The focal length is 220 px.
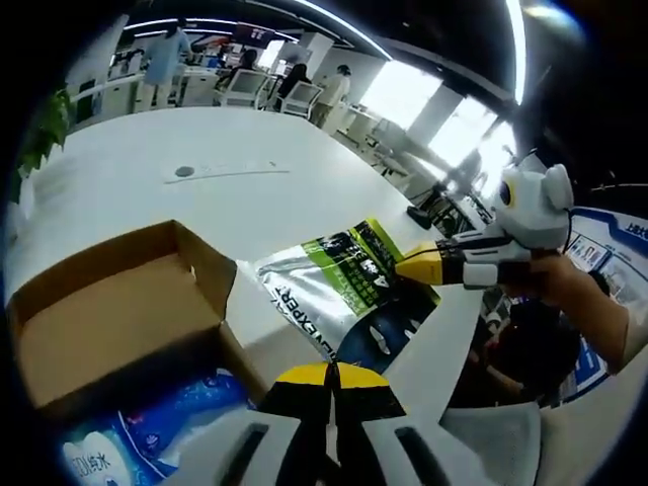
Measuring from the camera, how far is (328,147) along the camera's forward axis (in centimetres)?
72.8

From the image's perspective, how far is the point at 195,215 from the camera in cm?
26.5

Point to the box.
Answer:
[112, 304]

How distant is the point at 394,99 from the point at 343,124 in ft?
4.170

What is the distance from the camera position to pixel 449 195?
2.412 ft

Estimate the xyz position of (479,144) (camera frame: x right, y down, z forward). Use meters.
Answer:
(0.683, -0.561, 0.709)

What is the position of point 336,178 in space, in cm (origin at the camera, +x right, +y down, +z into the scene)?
(0.8, -23.4, 55.5)

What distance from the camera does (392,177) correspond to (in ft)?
8.839

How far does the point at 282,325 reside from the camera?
23.1 cm

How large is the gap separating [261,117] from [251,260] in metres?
0.745

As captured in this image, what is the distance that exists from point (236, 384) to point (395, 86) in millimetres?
5124

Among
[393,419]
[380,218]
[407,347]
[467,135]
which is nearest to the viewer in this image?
[393,419]

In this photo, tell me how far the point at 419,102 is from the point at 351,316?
476.2 cm

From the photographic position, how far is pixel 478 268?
0.479 feet

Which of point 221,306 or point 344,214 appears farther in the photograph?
point 344,214

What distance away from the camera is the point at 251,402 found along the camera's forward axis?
125mm

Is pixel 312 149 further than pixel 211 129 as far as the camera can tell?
Yes

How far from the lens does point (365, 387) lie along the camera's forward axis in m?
0.077
